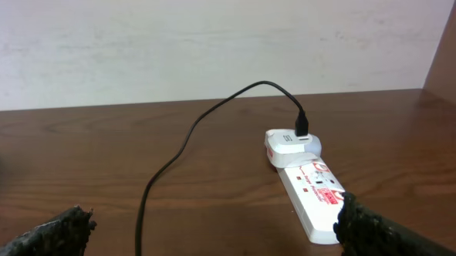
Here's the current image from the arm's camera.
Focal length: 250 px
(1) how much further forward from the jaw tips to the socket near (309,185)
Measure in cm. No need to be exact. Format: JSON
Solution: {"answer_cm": 19}
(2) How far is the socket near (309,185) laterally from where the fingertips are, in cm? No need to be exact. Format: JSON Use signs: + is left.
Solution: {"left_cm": -13}
